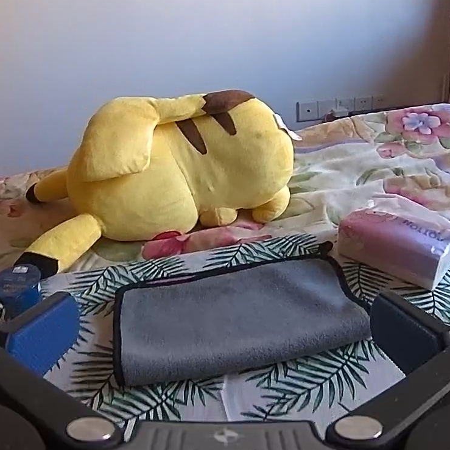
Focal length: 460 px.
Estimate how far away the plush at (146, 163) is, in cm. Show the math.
Real size: about 22.4 cm
Endpoints: (130, 97), (164, 233)
Size in pixels = sqrt((164 - 130)^2 + (233 - 97)^2) = 140 px
Depth = focal length * real size / size in pixels = 460 * 22.4 / 140 = 73.6 cm
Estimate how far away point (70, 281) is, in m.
0.61
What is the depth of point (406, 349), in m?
0.11
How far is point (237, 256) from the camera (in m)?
0.64
